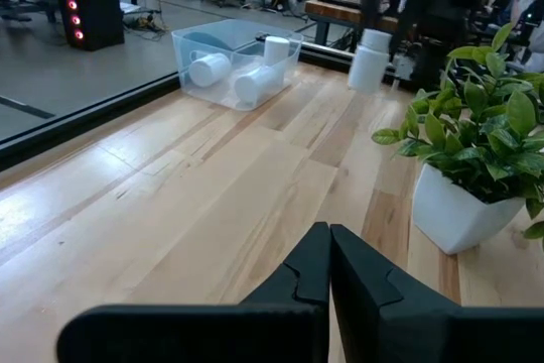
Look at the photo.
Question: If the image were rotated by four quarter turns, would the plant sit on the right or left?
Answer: Right

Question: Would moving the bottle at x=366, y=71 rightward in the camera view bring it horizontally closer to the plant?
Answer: Yes

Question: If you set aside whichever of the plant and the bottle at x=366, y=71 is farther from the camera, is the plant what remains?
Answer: Yes

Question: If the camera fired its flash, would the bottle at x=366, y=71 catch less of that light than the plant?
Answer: Yes

